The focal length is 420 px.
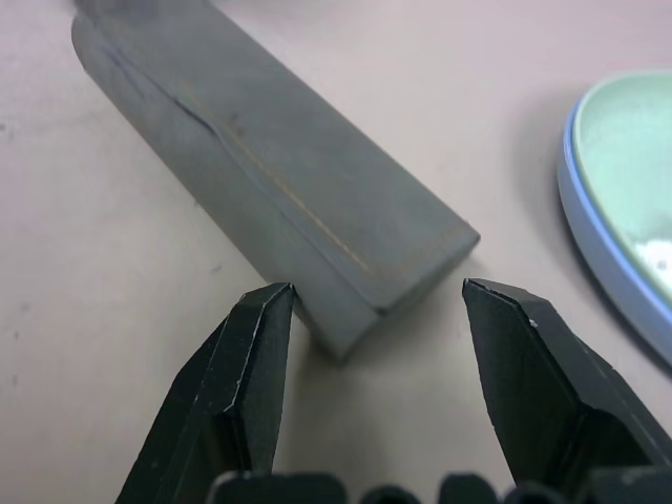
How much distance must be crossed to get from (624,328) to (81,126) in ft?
0.68

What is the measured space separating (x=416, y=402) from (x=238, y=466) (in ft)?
0.21

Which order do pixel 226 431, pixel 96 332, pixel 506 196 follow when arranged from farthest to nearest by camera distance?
pixel 506 196 > pixel 96 332 > pixel 226 431

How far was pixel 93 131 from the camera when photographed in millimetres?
147

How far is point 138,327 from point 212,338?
5.1 cm

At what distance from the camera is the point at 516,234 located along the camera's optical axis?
0.16 meters

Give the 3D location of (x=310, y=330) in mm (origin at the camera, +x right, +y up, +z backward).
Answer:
(-6, -23, -118)

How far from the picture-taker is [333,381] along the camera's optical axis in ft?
0.38

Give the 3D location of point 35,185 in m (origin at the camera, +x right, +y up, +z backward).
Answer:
(-0.094, 0.021, -0.130)

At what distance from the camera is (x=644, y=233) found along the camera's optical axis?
16.6 cm

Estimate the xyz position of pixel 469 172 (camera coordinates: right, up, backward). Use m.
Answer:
(0.059, 0.033, -0.174)

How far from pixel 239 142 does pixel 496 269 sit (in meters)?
0.10

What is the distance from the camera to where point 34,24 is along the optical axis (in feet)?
0.56

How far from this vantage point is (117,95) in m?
0.14

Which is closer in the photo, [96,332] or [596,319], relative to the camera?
[96,332]

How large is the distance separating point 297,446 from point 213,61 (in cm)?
12.1

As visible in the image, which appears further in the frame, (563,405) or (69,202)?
(69,202)

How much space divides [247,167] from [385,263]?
0.152 feet

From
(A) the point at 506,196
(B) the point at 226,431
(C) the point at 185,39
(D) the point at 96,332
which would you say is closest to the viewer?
(B) the point at 226,431

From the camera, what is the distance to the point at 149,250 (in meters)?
0.13

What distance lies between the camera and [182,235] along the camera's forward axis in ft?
0.43

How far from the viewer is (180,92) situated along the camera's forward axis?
0.12 meters

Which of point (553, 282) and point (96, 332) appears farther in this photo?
point (553, 282)
